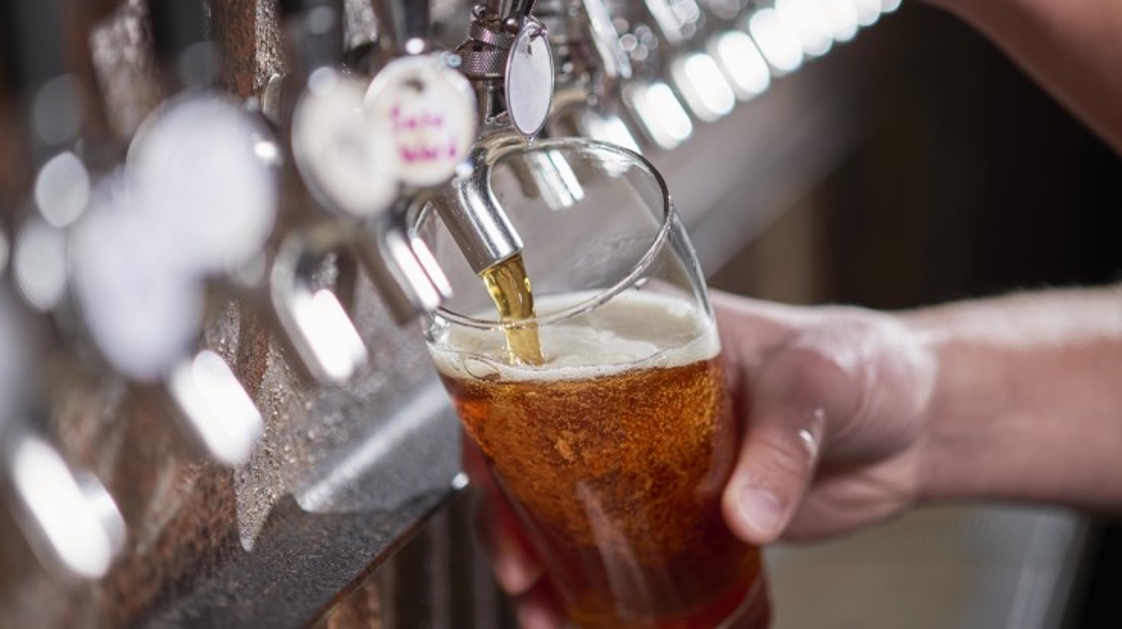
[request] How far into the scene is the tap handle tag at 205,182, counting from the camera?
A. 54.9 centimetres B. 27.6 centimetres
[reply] A.
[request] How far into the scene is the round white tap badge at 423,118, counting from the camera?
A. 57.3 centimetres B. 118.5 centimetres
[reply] A.
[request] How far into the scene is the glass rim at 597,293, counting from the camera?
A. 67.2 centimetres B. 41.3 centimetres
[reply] A.
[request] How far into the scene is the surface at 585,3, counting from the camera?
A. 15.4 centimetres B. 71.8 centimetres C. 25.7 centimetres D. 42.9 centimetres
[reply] B.
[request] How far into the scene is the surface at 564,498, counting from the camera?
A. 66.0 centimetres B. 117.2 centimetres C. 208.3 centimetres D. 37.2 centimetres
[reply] A.
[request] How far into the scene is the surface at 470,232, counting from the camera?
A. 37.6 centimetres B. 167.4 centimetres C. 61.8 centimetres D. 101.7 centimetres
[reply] C.
